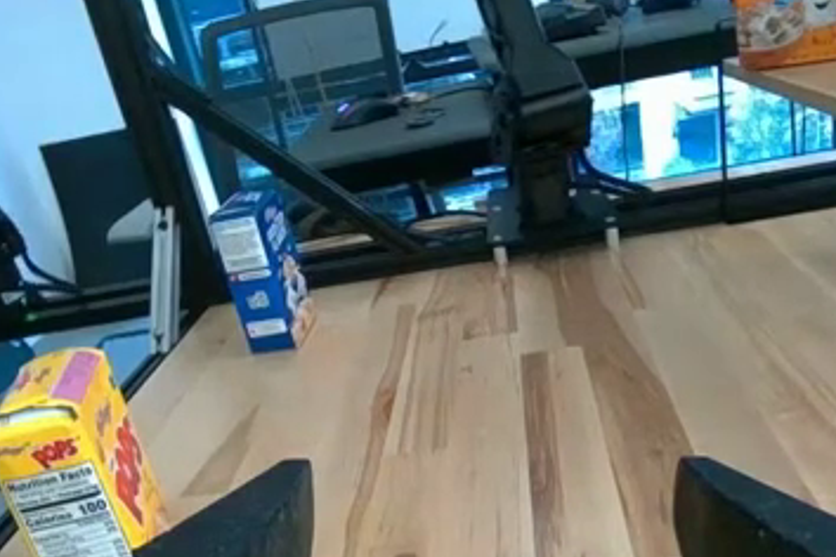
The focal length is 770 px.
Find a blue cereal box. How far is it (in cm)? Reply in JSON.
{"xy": [256, 251], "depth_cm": 60.8}
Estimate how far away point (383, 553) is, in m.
0.385
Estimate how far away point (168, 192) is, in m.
0.748
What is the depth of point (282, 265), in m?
0.634
